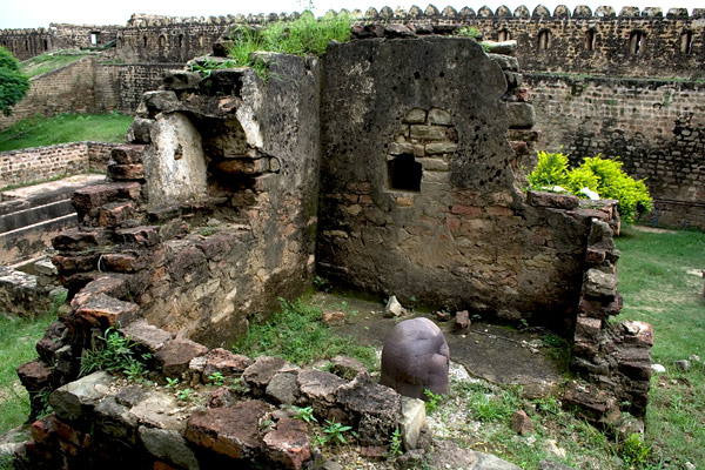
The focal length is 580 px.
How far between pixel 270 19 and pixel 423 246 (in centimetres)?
1532

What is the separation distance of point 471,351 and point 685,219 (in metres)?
12.5

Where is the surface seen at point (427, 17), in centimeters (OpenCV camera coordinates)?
(231, -674, 1789)

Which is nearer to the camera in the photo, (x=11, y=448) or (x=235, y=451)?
(x=235, y=451)

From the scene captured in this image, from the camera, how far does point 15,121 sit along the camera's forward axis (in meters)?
22.0

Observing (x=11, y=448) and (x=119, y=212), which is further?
(x=119, y=212)

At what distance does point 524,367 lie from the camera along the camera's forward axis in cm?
500

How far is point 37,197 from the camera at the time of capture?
13.8 meters

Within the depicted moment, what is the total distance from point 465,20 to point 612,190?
8.34m

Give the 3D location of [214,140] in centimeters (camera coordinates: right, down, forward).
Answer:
(-120, -83, 505)

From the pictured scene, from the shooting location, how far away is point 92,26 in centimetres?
2814

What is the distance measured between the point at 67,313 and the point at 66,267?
38 cm

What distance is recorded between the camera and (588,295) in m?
4.86

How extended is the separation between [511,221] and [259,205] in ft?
7.99

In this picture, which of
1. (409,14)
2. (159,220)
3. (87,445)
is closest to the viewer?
(87,445)

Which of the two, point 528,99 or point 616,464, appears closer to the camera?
point 616,464

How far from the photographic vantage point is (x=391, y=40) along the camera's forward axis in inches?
224

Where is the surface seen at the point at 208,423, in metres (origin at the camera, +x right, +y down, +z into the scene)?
(-0.65, 0.85, 2.60)

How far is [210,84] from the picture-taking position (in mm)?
4867

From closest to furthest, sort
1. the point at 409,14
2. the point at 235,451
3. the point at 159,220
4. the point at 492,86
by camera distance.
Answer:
the point at 235,451
the point at 159,220
the point at 492,86
the point at 409,14

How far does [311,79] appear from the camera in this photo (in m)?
5.88

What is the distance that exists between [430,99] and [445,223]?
4.11 feet

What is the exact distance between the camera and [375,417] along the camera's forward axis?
8.70ft
